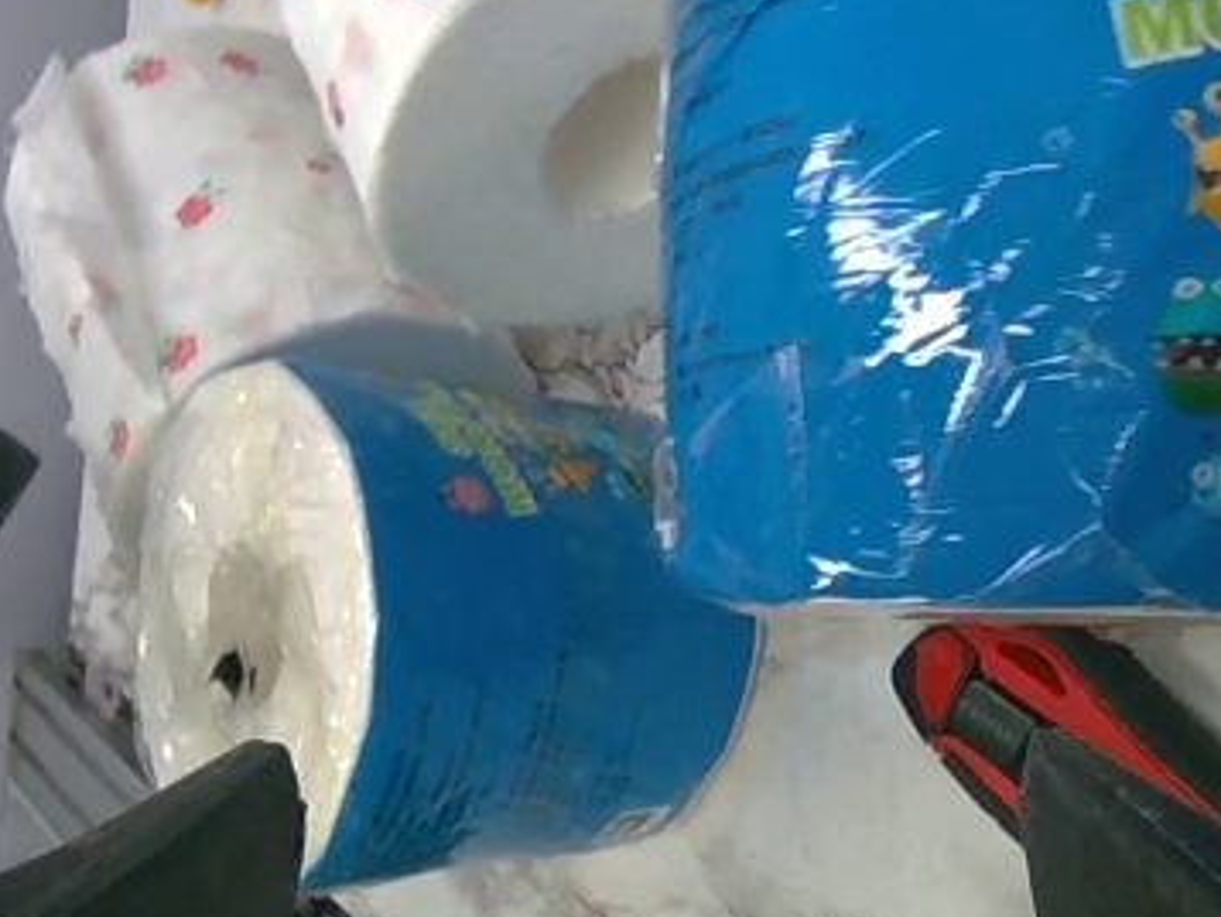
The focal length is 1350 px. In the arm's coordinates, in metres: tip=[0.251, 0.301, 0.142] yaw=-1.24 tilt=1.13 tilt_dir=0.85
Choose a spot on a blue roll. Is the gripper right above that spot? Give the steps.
Blue roll: at (1079, 107)
Where the gripper would land: (1190, 716)
Offset right in the image ≈ 0.039 m (as if seen from straight overhead; perspective puts the point's pixel left of the landing spot)
Offset up in the image ≈ 0.070 m
Image right, in the arm's axes = (cos(yaw), sin(yaw)) = (cos(-1.24), sin(-1.24)) = (0.325, -0.946)
Image up, in the arm's axes = (-sin(yaw), cos(yaw)) = (0.946, 0.325)
Move = offset right × image right + offset up × image up = 0.039 × (0.325, -0.946) + 0.070 × (0.946, 0.325) = (0.079, -0.014) m
New position = tip + move = (0.251, 0.301) + (0.079, -0.014) = (0.330, 0.287) m
Length of the move = √(0.079² + (-0.014)²) = 0.080 m
Lined up (within 0.02 m)? 0.080 ≥ 0.02, so no
